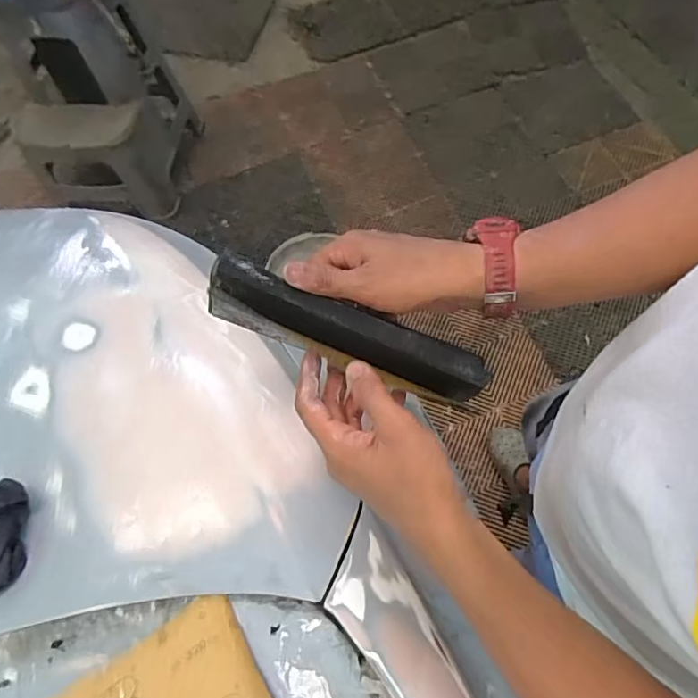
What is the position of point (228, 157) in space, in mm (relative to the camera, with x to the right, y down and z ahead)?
(-449, -722, 2184)

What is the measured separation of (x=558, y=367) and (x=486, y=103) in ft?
3.791

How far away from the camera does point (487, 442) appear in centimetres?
147.6

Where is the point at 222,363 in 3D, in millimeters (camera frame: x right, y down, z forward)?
(-144, 20, 635)

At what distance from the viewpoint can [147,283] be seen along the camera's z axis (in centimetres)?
73.8

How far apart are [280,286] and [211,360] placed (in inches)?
9.90

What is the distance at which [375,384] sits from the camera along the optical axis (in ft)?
1.259

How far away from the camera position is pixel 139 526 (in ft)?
1.672

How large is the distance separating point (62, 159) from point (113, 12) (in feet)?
1.443

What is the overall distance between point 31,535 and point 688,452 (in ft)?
1.828

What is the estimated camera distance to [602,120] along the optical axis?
2.039 meters

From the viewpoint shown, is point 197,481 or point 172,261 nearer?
point 197,481

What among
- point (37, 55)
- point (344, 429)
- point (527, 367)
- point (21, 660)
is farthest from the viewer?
point (37, 55)

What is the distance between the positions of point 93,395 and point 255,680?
1.190 ft

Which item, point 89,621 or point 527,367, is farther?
point 527,367

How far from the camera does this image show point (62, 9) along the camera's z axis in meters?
1.613

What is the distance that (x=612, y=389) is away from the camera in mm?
362

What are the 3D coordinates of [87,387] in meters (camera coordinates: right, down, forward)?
(-0.293, 0.048, 0.632)

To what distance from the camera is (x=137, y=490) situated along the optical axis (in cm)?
53.7

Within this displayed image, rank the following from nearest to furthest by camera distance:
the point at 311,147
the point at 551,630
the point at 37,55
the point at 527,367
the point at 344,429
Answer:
1. the point at 551,630
2. the point at 344,429
3. the point at 527,367
4. the point at 37,55
5. the point at 311,147

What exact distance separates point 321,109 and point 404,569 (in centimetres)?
214.2

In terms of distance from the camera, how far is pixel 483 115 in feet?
6.872

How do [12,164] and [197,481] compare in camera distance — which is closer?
[197,481]
